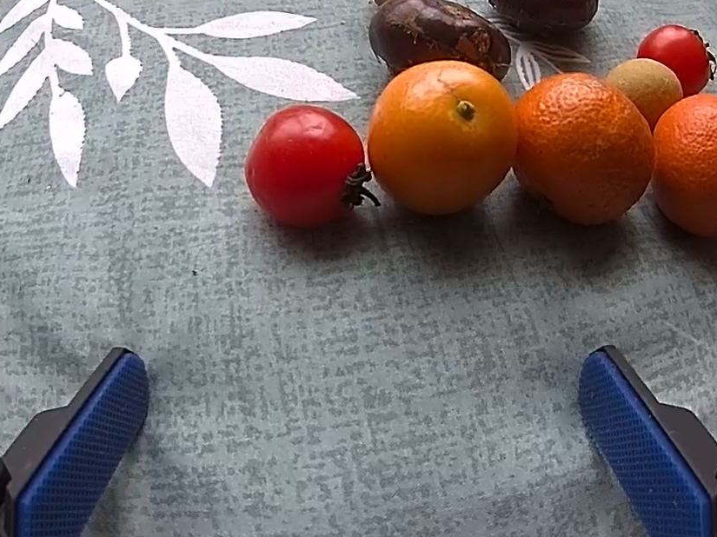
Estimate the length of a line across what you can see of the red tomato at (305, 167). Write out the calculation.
Actual size ≈ 2.9 cm
Opposite edges: (290, 107), (320, 224)
Apparent size = √((320 − 290)² + (224 − 107)²) = 121 px
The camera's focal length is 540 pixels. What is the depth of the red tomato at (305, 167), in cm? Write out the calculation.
Depth = focal length × actual size / apparent size = 540 × 2.9 / 121 = 12.9 cm
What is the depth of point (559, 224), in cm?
13.4
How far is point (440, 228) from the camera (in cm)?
13.3
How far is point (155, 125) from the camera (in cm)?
15.4
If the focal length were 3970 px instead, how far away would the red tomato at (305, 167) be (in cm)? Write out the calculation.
Depth = focal length × actual size / apparent size = 3970 × 2.9 / 121 = 95.1 cm
